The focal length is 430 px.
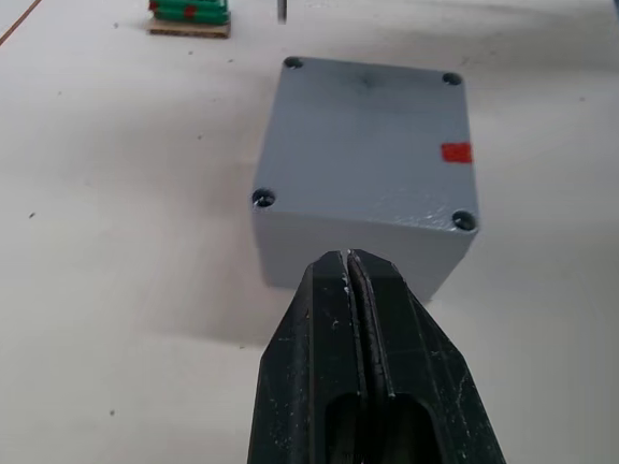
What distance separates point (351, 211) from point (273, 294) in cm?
5.9

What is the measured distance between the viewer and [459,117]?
153 millimetres

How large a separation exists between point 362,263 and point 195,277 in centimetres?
10.6

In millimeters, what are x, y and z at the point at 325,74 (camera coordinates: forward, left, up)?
(162, -6, 60)

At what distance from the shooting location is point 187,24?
10.18 inches

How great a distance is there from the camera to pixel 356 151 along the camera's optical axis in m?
0.142

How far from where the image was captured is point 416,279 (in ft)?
0.501

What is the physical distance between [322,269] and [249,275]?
96mm

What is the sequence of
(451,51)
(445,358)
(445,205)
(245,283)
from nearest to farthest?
1. (445,358)
2. (445,205)
3. (245,283)
4. (451,51)

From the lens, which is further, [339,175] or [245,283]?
[245,283]

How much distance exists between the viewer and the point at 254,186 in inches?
5.20

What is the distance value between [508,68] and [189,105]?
18.9 cm

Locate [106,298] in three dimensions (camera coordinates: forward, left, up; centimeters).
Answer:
(16.5, 8.0, -2.6)

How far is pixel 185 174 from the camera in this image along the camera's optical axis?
0.198m

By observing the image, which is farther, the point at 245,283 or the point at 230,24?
the point at 230,24

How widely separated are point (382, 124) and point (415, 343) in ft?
0.332

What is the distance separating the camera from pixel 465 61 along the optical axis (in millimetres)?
254

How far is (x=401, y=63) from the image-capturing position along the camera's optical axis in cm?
25.0

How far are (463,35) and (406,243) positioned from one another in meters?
0.199

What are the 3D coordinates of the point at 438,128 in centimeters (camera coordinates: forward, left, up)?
(15.0, -4.6, 3.7)

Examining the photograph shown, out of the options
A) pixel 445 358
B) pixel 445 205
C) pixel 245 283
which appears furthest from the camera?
pixel 245 283

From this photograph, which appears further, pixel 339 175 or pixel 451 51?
pixel 451 51

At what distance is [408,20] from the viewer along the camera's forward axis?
27.4cm
